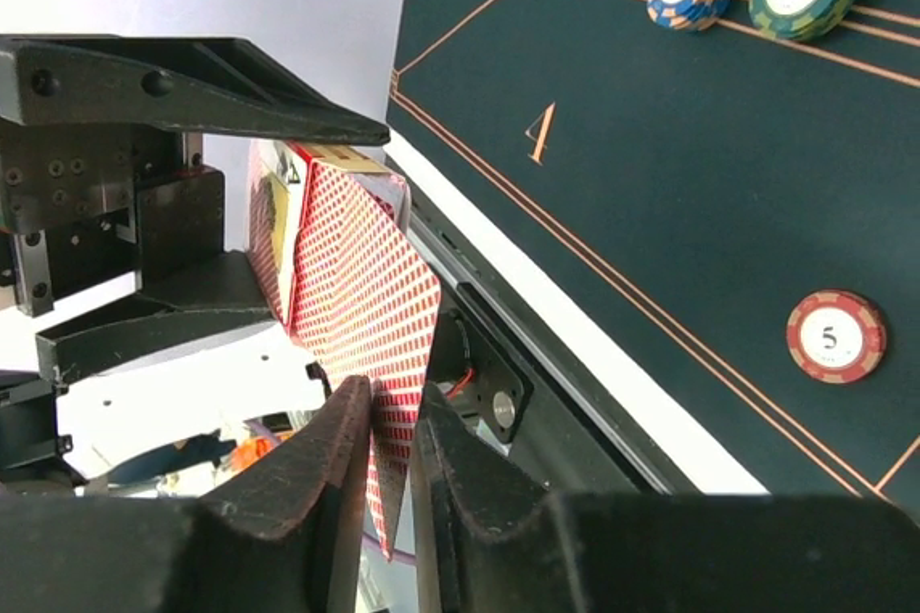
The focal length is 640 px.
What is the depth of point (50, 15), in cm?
56.3
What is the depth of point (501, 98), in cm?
49.5
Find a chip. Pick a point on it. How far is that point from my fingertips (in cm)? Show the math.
Where the fingertips would meet: pixel (389, 388), depth ~ 14.9 cm
Chip: pixel (835, 327), depth ~ 27.2 cm
Ahead = object depth - fingertip depth = 27.2 - 14.9 = 12.3 cm
Right of the fingertips ~ 19.1 cm
Down from the fingertips ~ -1.0 cm
Total distance = sqrt(ahead**2 + right**2 + down**2) = sqrt(12.3**2 + 19.1**2 + (-1.0)**2) = 22.7 cm
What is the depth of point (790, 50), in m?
0.284
